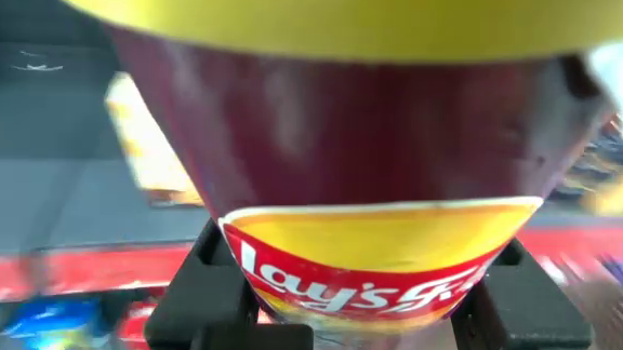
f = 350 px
In this image, the depth of the surface at (47, 344) is roughly 54.5 cm.
Comparing how far the surface at (70, 282) and the surface at (134, 174) are from the camera, the nearer is the surface at (70, 282).
The surface at (47, 344) and the surface at (70, 282) sit about 32.3 cm from each other.
From the lens, the surface at (89, 178) is about 39.4 cm away.
The z-distance from the camera to the surface at (594, 227) is 40.5 cm.
In camera coordinates, the surface at (95, 191) has a depth of 38.4 cm.
As far as I can tell, the surface at (61, 32) is 42.9 cm from the camera.
